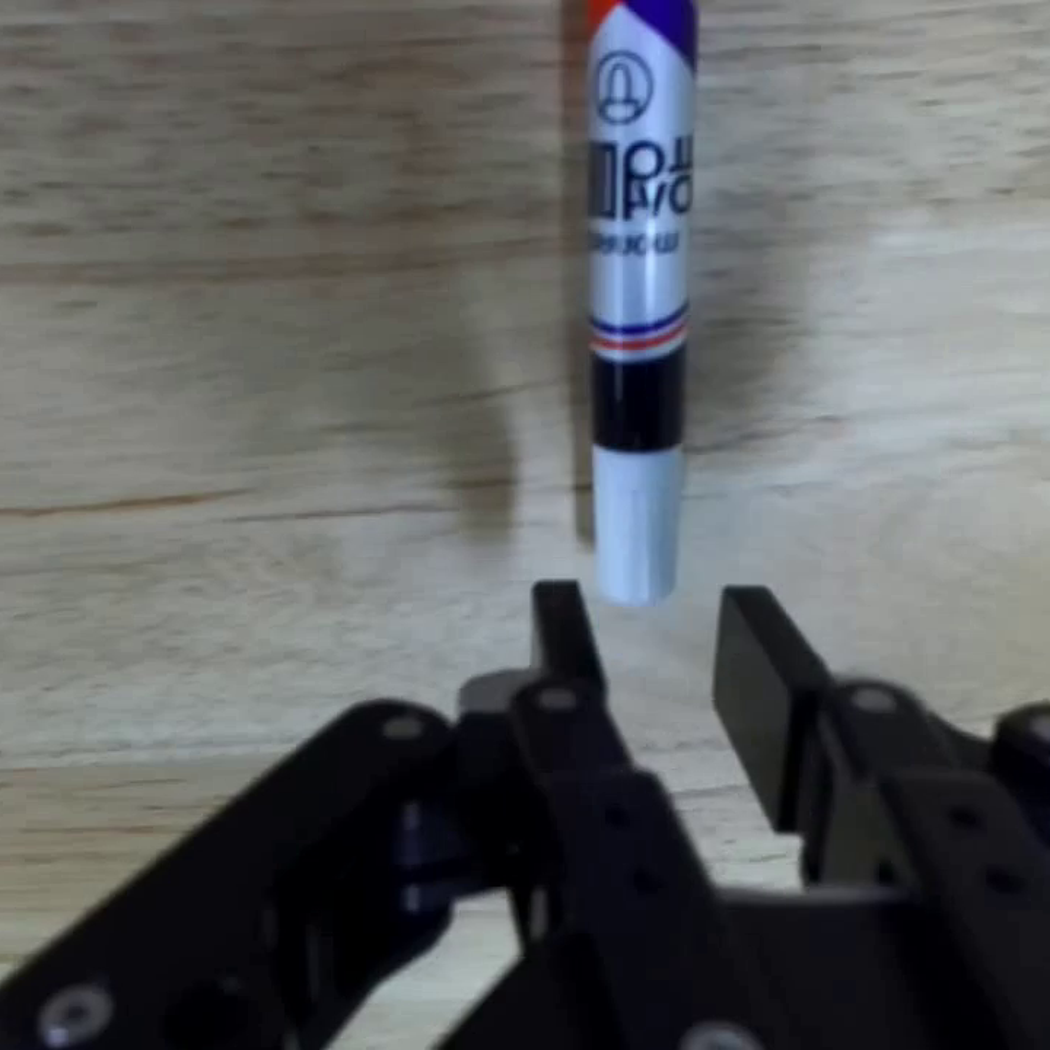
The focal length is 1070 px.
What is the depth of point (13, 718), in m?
0.204
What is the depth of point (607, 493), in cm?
17.1
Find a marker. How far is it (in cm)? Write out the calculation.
Location: (642, 277)
Opposite edges: (589, 303), (687, 303)
Size in the image = 687 − 589 = 98 px
Physical size ≈ 1.4 cm
Distance = focal length × physical size / size in the image = 1070 × 1.4 / 98 = 15.3 cm
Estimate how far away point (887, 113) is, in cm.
16.7
